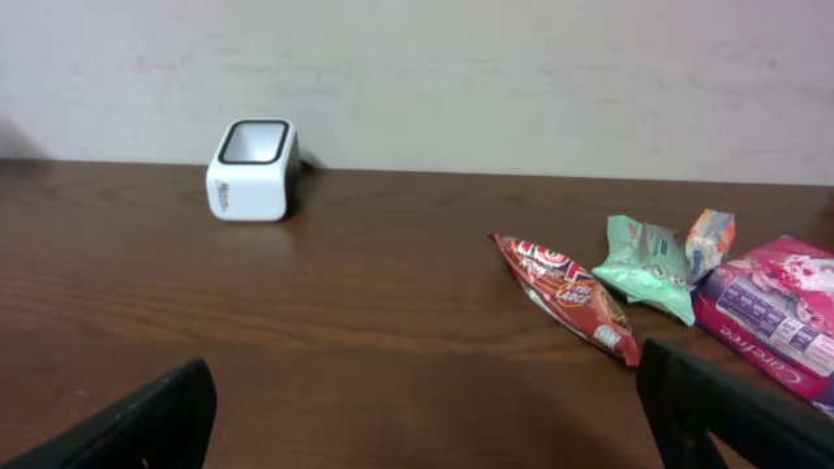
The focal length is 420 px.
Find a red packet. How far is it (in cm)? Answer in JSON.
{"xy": [566, 298], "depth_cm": 34.2}
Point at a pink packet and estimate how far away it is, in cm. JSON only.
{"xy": [782, 319], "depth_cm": 28.9}
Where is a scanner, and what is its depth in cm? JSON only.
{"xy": [252, 170], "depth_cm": 46.3}
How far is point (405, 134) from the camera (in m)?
0.59
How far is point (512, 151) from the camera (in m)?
0.59
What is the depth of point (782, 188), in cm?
57.4
